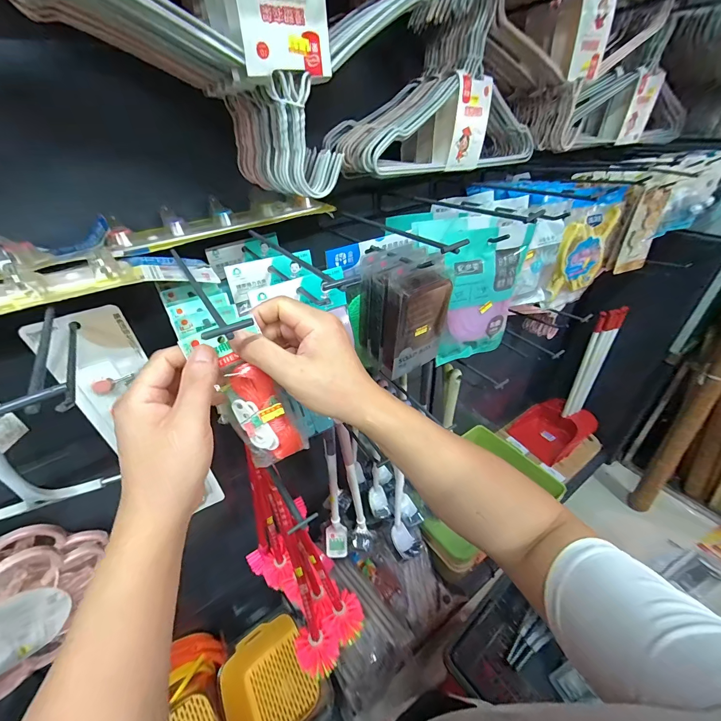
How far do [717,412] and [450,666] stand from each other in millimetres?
1629

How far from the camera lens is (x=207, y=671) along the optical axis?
97.0 cm

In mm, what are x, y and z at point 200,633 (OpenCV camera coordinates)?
(-504, 861, 1047)

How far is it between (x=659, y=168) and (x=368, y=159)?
0.71 m

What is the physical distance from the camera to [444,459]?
31.1cm

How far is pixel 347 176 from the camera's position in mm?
546

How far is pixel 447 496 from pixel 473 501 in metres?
0.02

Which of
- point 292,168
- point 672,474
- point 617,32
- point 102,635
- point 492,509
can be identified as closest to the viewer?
point 102,635

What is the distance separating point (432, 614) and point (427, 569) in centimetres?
12.6

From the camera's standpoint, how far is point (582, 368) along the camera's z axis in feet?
5.16

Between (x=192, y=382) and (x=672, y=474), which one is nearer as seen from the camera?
(x=192, y=382)

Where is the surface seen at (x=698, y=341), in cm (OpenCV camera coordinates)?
(138.2, -7.7, 135.7)

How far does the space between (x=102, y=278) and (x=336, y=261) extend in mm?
267

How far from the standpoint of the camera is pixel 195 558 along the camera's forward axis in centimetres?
113.8

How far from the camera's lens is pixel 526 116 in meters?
0.70

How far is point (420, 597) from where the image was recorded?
1.07 m

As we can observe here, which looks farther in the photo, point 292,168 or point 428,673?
point 428,673

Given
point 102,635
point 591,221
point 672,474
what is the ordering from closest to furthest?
point 102,635, point 591,221, point 672,474

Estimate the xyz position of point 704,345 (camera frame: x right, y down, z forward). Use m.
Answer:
(1.391, -0.062, 1.340)

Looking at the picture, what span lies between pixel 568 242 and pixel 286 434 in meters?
0.61

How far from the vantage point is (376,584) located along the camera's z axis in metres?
1.15

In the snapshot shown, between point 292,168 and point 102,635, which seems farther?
point 292,168

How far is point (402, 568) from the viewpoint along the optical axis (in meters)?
1.10
